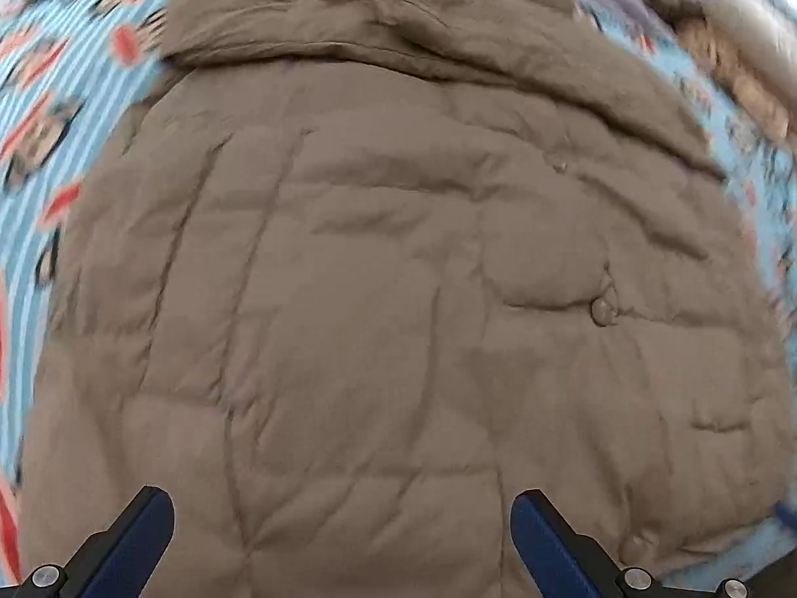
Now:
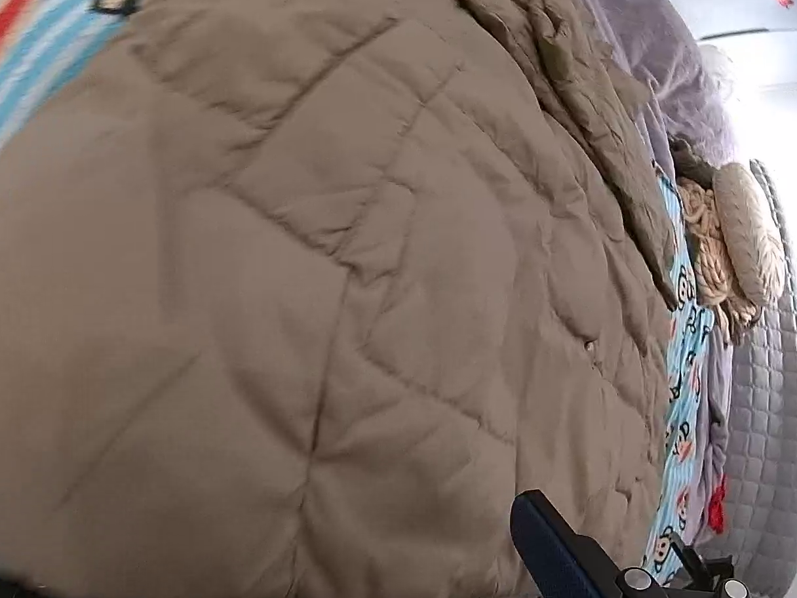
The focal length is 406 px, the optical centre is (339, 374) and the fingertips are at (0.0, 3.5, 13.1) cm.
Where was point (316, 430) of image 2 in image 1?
[242, 530]
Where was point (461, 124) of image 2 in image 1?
[313, 199]
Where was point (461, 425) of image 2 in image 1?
[377, 487]
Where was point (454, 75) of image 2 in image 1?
[301, 148]
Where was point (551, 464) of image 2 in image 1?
[548, 473]
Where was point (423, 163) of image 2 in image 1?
[268, 280]
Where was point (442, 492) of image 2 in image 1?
[370, 550]
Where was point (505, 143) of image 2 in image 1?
[374, 176]
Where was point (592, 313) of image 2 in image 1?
[576, 273]
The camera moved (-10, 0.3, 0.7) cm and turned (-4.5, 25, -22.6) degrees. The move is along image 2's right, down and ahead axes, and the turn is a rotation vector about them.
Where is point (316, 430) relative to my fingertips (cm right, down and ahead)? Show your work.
Same point in image 1: (242, 530)
Lens distortion: small
Without the rotation = (242, 530) rotated by (4.5, -25, 22.6) degrees = (-39, 431)
Parallax in x = -39 - 316 = -355 px
Pixels from centre = -39 - 339 = -378 px
Depth = (focal length * move right - pixels from centre * move ahead) / parallax = (406 * (-10) - (-378) * 0.7) / (-355) = (-4060 - (-264.6)) / (-355) = -3795.4 / (-355) = 10.7 cm
Right of the camera = (x - centre x) * depth / focal length = (316 - 339) * 10.7 / 406 = -0.6 cm
Down from the camera = (y - centre y) * depth / focal length = (430 - 374) * 10.7 / 406 = 1.5 cm
From the fingertips = (right, down, depth) - fingertips = (-0.6, 1.5, 10.7) - (0.0, 3.5, 13.1) = (-0.6, -2.0, -2.4) cm
Between the fingers? no
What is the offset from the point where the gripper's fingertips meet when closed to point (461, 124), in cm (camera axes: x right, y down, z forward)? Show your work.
Same point in image 1: (313, 199)
Lens distortion: too large to triangulate
Depth by eye: about 14.5 cm
Right of the camera: about 5.3 cm
Down from the camera: about -10.8 cm
From the fingertips = (right, down, depth) - fingertips = (5.3, -10.8, 14.5) - (0.0, 3.5, 13.1) = (5.3, -14.3, 1.4) cm
Between the fingers? no
